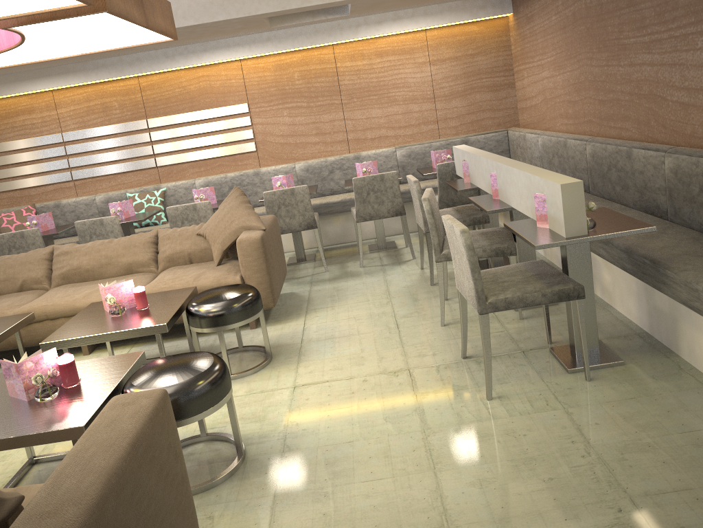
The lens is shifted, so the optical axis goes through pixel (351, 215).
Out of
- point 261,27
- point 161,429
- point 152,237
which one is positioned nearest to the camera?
point 161,429

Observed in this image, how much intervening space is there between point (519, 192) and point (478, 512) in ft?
5.54

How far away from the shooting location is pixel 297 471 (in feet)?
7.68

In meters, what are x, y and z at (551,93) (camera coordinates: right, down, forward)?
(1.75, -1.07, 5.31)

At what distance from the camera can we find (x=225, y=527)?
2.08m

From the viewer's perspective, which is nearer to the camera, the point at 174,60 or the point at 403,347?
the point at 403,347

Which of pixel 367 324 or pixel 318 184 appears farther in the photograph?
pixel 318 184

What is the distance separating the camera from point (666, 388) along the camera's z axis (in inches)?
98.8

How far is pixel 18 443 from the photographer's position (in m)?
2.10

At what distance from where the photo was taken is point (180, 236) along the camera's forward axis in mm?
4397

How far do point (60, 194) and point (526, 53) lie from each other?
16.4 ft

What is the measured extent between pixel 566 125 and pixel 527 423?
10.8ft

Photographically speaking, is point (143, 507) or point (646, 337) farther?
point (646, 337)

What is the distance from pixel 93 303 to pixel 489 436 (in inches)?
99.2

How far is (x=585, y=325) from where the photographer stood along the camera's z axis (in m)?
2.81

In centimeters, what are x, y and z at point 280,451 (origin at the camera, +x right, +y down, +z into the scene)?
(-29, 97, 250)

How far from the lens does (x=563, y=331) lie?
10.6 feet

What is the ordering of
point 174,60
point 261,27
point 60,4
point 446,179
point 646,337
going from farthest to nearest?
point 174,60 > point 261,27 > point 446,179 > point 646,337 > point 60,4

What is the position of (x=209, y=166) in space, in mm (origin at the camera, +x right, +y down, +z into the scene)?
(-1505, -524, 6443)

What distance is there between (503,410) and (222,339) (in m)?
1.50

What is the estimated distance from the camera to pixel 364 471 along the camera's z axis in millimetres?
2272

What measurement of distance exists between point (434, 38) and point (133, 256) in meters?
3.72

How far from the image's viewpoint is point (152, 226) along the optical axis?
618 cm
